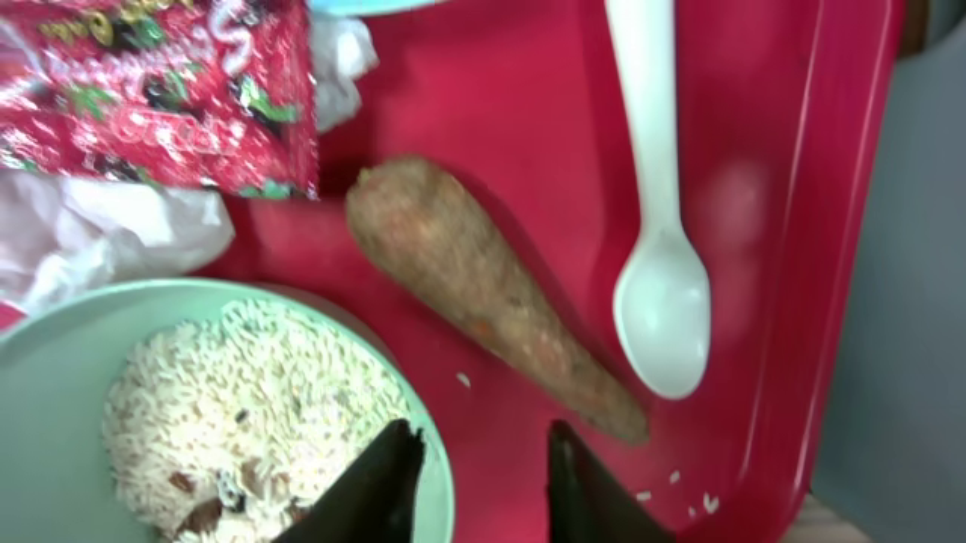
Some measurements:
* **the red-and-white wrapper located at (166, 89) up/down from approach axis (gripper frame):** up by 61 millimetres
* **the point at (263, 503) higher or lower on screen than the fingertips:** lower
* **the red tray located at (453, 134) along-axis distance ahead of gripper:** 81 millimetres
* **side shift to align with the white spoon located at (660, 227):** right by 55 millimetres
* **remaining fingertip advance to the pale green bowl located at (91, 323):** 38 millimetres
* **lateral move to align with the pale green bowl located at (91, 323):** left by 103 millimetres
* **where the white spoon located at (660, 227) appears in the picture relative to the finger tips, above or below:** above
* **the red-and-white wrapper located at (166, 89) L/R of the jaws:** left
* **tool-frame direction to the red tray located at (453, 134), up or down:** up
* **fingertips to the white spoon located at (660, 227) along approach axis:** 72 millimetres
